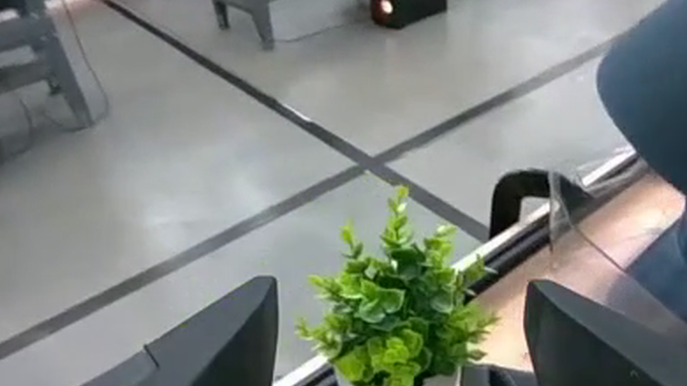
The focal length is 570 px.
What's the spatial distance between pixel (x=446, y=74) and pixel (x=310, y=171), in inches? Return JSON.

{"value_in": 42.2}

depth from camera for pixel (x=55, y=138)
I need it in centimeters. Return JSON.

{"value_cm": 279.6}

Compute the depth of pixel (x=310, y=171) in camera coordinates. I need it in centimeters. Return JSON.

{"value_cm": 235.8}

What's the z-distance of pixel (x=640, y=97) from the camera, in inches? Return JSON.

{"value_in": 14.3}

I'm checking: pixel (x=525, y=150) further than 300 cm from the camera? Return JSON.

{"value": false}

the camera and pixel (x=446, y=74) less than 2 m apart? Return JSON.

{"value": false}

